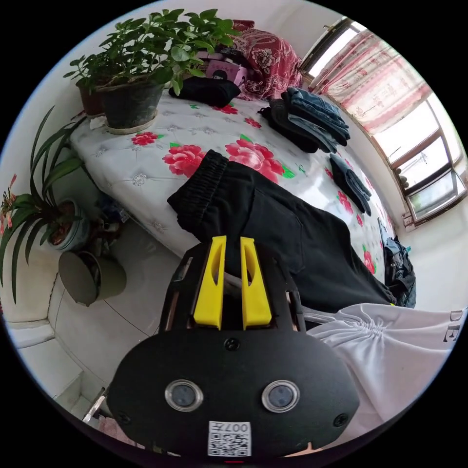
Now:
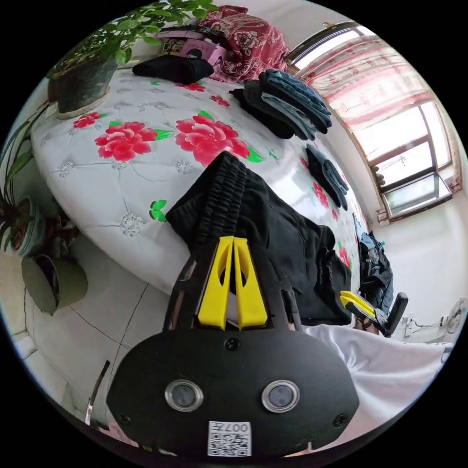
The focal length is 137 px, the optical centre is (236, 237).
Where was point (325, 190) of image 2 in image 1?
[349, 198]
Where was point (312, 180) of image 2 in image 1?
[336, 189]
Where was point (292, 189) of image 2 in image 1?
[319, 198]
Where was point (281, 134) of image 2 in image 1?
[307, 149]
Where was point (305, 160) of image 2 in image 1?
[330, 170]
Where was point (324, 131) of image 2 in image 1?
[344, 144]
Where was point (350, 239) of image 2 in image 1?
[375, 244]
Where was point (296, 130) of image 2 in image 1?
[320, 145]
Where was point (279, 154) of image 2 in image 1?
[306, 167]
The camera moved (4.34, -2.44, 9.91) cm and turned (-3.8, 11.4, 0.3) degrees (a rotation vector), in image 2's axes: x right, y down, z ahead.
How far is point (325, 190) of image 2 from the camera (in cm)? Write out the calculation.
Match in image 1: (349, 198)
Lens distortion: too large to triangulate
Depth by eye ≈ 71.2 cm
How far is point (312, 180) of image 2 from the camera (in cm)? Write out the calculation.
Match in image 1: (336, 189)
Lens distortion: too large to triangulate
Depth by eye ≈ 62.9 cm
